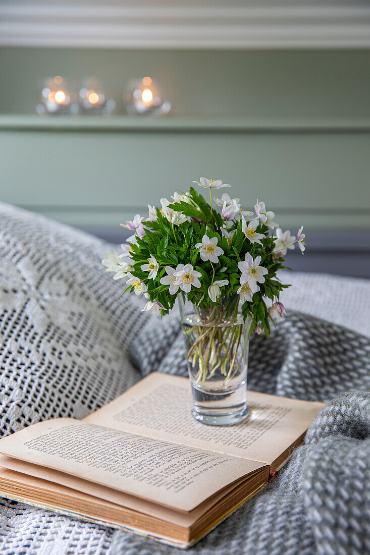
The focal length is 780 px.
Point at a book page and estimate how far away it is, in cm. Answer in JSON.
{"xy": [179, 426], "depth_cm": 72.7}
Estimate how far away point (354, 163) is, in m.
1.53
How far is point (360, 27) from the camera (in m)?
1.65
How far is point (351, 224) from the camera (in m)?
1.57
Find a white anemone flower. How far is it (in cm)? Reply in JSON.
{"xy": [211, 183], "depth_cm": 67.7}
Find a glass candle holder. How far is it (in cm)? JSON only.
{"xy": [145, 98], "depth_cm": 160.3}
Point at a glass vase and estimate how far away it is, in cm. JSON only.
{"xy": [216, 359], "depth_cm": 70.9}
